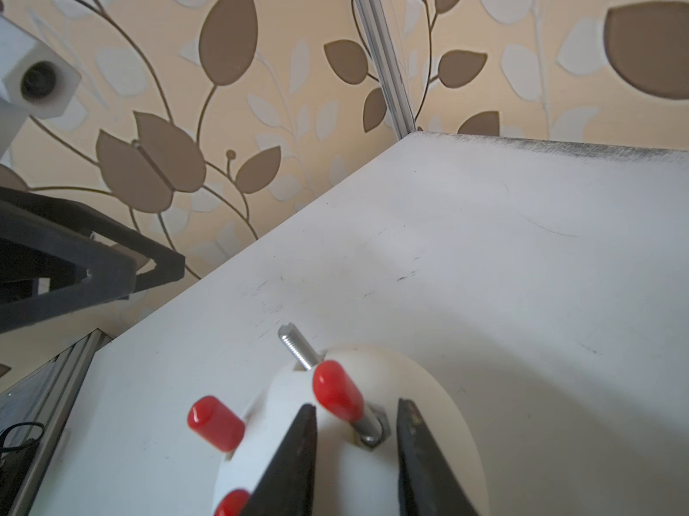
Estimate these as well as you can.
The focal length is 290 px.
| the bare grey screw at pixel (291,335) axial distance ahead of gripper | 2.8 cm |
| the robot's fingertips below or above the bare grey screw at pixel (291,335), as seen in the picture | below |
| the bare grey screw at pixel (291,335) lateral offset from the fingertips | 2.5 cm left |
